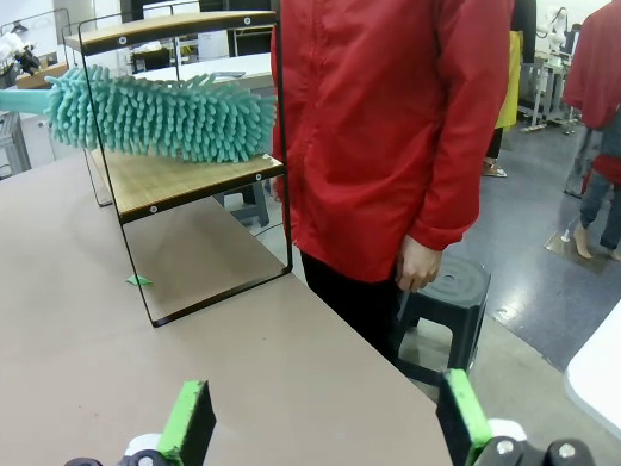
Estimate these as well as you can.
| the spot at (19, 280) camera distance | 23.2 in |
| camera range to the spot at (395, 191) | 25.0 in |
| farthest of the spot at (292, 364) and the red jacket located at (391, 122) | the red jacket located at (391, 122) |
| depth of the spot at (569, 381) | 16.4 in |
